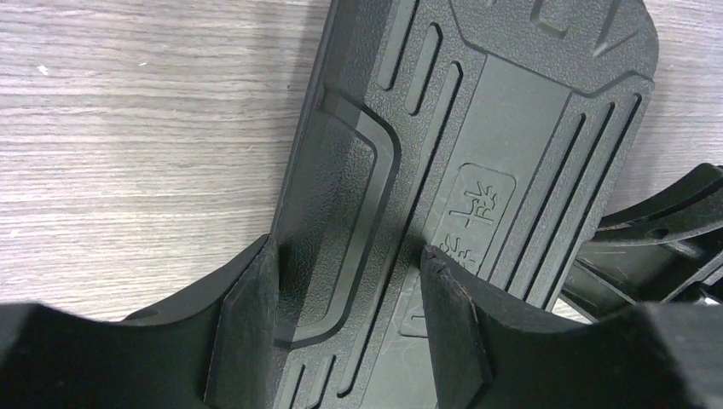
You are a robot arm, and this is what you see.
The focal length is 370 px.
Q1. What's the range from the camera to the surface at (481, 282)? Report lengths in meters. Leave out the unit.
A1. 0.098

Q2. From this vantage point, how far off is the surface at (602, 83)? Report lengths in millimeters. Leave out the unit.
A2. 143

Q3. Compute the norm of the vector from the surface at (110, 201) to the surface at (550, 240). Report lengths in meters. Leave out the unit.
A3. 0.200

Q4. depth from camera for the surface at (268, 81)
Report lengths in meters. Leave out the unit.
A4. 0.171

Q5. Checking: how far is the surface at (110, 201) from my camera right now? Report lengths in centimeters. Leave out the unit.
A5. 16.8

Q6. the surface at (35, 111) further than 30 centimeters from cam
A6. no

